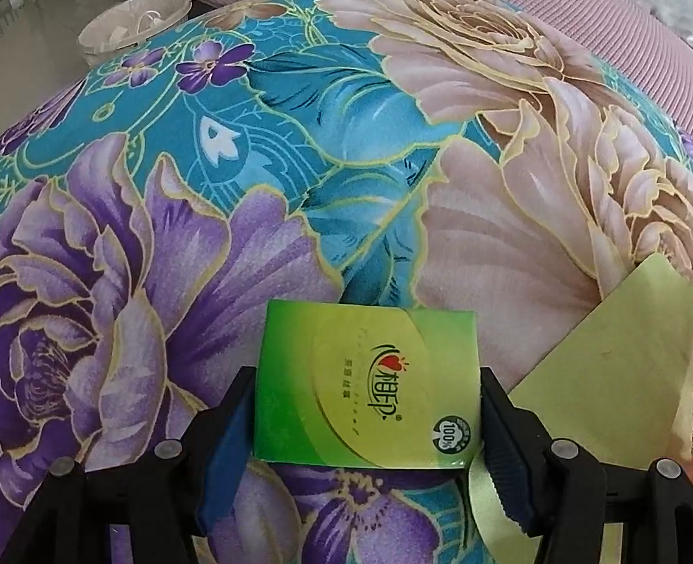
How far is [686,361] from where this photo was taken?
130 mm

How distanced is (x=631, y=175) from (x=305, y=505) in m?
0.233

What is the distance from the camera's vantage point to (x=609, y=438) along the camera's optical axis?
0.379 feet

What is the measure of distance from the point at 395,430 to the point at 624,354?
0.109 meters

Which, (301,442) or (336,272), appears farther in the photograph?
(336,272)

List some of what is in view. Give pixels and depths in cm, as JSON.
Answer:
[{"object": "basket", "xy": [141, 19], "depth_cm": 56.0}, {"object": "green tissue pack", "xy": [365, 384], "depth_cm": 10.4}, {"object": "pale yellow-green cloth", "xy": [614, 365], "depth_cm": 12.8}, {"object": "floral blanket", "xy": [178, 147], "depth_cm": 14.9}]

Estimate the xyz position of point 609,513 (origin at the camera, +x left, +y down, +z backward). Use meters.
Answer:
(-0.058, 0.052, -0.058)

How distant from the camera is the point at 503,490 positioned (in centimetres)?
7.8

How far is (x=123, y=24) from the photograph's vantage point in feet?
1.828

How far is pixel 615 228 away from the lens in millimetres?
154

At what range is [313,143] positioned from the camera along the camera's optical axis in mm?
156

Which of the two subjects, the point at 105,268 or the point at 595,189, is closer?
the point at 105,268

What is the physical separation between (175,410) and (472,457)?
0.092 meters

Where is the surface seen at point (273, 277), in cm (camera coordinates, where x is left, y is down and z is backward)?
(2.6, -0.1, -13.4)

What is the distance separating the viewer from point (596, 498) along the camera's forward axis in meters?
0.055

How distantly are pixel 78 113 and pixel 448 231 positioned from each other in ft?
0.654

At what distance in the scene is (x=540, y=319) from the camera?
133 mm

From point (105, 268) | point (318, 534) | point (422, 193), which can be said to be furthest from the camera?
point (422, 193)
